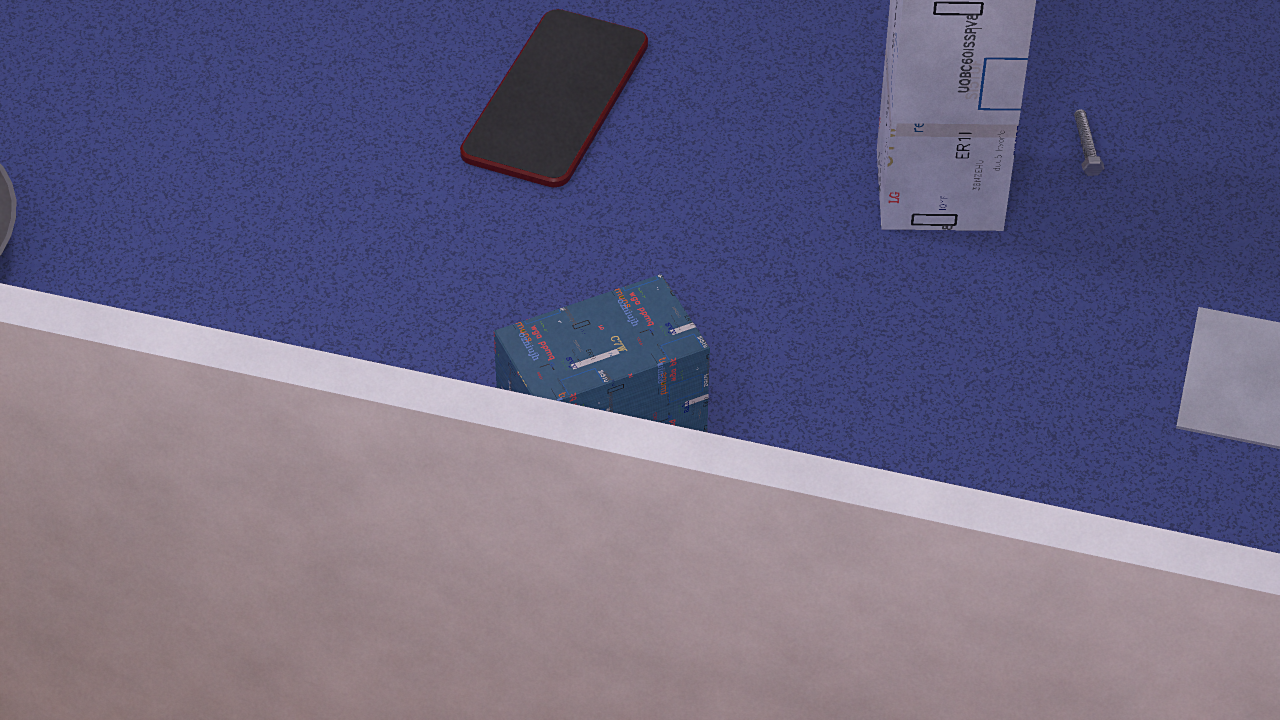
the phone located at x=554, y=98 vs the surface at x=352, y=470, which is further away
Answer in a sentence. Out of the phone located at x=554, y=98 and the surface at x=352, y=470, the one further from the camera is the phone located at x=554, y=98.
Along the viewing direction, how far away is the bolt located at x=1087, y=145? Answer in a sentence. The z-distance from the camera to the bolt located at x=1087, y=145 is 179 cm.
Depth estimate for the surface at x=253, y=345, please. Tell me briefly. The scene depth at the surface at x=253, y=345 is 114 cm.
